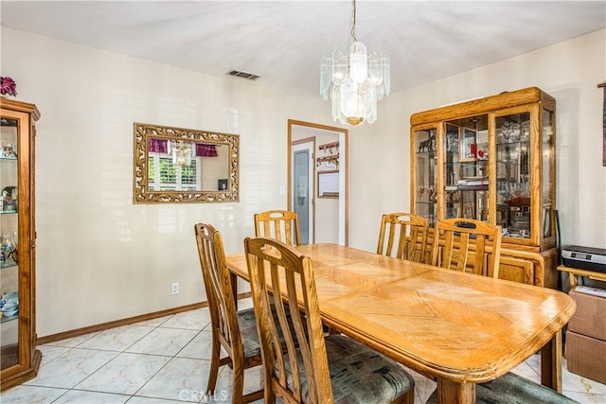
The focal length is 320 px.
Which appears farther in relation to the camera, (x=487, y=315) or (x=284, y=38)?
(x=284, y=38)

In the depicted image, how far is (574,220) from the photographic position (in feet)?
8.41

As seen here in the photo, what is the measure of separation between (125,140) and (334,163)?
10.3 ft

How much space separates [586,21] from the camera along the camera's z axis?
2283mm

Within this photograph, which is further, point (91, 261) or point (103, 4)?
point (91, 261)

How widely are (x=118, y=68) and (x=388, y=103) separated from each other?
9.60 ft

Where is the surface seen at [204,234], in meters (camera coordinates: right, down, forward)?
(-0.49, 0.16, 1.60)

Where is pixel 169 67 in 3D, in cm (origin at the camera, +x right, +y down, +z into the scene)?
(-128, -128, 306)

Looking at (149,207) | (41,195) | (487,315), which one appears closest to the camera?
(487,315)

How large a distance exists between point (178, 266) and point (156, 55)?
6.41 ft

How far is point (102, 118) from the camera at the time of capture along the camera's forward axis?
8.98 ft

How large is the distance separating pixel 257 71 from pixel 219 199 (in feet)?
4.41

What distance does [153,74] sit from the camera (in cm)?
298

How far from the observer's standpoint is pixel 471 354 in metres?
0.91

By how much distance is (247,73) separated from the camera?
3.25 metres

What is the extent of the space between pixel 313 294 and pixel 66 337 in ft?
8.74

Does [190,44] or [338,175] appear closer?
[190,44]

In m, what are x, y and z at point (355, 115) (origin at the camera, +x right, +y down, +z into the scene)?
(0.32, -0.52, 1.93)

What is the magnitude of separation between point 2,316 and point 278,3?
2674 millimetres

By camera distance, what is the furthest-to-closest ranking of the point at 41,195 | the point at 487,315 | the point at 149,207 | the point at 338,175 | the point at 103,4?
1. the point at 338,175
2. the point at 149,207
3. the point at 41,195
4. the point at 103,4
5. the point at 487,315

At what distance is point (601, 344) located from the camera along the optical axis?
2.04 m

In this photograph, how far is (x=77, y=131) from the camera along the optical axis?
8.61 ft

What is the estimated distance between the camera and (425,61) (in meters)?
2.97
